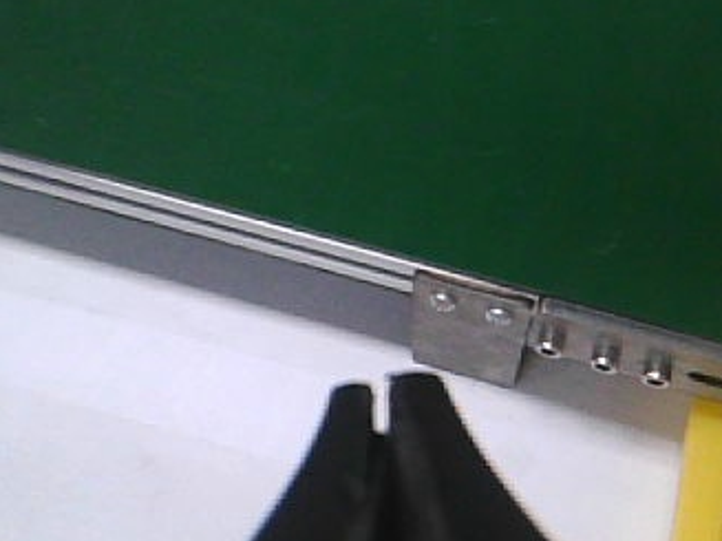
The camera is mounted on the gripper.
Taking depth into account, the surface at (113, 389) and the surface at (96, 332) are 2 cm apart.
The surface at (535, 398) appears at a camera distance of 35 cm.
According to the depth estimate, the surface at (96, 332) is 37 cm from the camera.
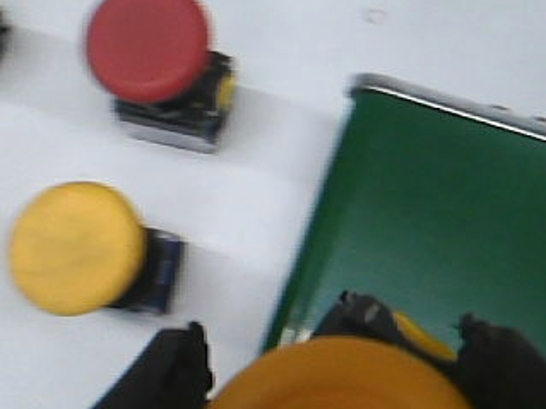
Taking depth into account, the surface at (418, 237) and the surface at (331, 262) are 3 cm apart.
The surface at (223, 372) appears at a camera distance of 30 cm.
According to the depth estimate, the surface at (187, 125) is 29 cm from the camera.
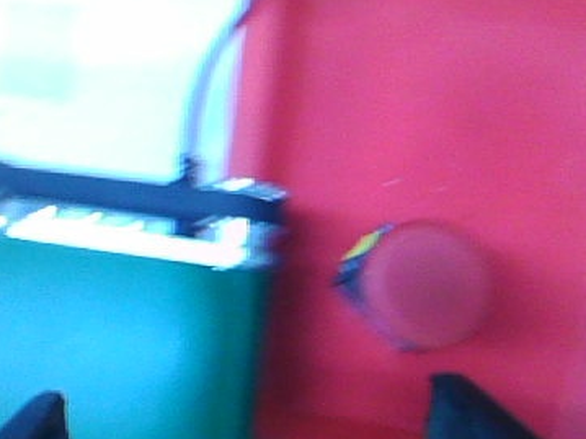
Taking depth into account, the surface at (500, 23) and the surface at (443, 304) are 14 cm apart.
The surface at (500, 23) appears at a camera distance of 32 cm.
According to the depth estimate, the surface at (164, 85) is 31 cm from the camera.
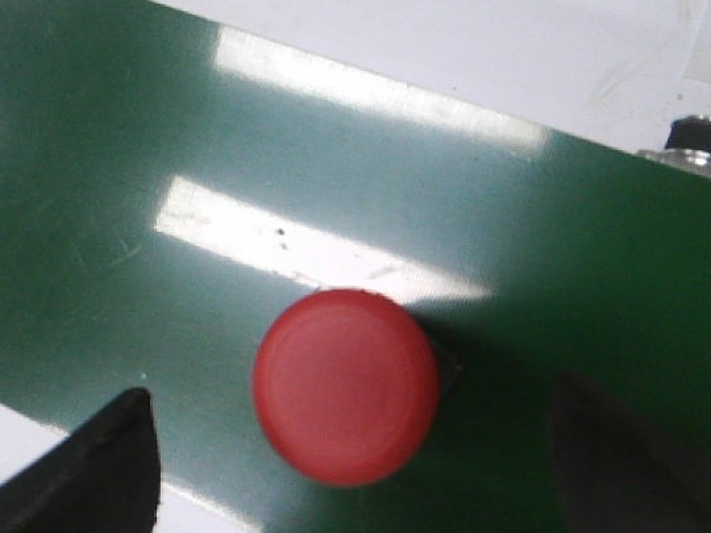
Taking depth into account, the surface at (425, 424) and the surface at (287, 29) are 20 cm apart.
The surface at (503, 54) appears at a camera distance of 26 cm.
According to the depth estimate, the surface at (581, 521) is 10 cm from the camera.
